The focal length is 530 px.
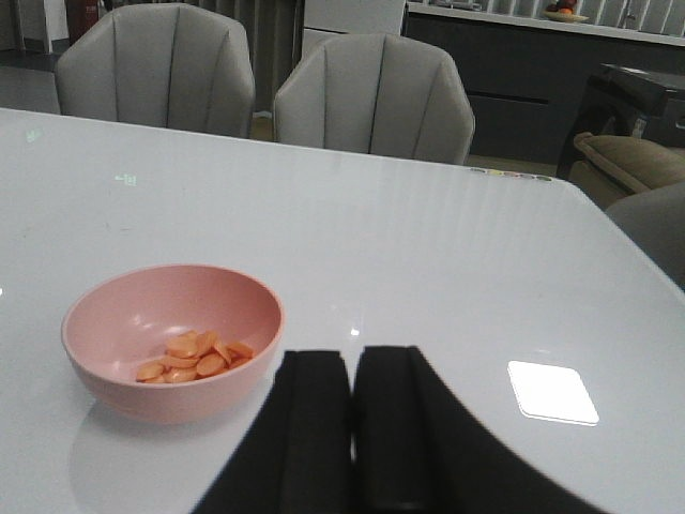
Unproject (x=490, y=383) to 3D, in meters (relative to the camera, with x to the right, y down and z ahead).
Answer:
(0.116, 0.106, 0.405)

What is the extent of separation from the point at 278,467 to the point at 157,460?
0.870 feet

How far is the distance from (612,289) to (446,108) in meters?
0.761

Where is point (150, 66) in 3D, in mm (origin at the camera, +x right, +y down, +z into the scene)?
(-479, -450, 1345)

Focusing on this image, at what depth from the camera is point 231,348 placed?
372 mm

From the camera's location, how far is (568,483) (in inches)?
12.96

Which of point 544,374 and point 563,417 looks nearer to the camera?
point 563,417

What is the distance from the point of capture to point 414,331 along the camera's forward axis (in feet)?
1.494

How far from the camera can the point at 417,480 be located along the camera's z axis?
0.080 m

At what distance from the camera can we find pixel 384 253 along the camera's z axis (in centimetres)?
58.1

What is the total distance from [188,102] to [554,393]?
1.198 metres

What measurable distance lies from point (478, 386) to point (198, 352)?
0.685 feet

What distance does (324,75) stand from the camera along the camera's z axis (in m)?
1.285

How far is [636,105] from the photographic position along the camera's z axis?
1.733 m

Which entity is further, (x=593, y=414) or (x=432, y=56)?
(x=432, y=56)

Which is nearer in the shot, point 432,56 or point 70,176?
point 70,176

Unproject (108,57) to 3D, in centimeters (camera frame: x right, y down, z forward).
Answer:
(-56.6, -45.9, 130.4)

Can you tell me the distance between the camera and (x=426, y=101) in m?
1.277

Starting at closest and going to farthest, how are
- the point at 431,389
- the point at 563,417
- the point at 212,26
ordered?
the point at 431,389, the point at 563,417, the point at 212,26

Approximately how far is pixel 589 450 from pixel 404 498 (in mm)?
336

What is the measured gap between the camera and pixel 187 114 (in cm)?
136.4

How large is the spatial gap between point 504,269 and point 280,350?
0.948ft

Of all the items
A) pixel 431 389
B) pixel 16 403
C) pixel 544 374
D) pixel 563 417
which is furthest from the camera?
pixel 544 374
